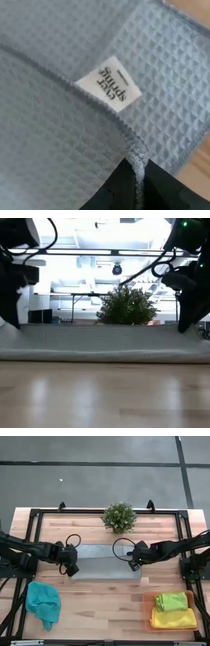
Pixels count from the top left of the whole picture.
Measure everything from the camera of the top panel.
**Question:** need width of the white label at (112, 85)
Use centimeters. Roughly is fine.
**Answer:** 3

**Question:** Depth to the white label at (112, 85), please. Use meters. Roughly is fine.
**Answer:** 0.17

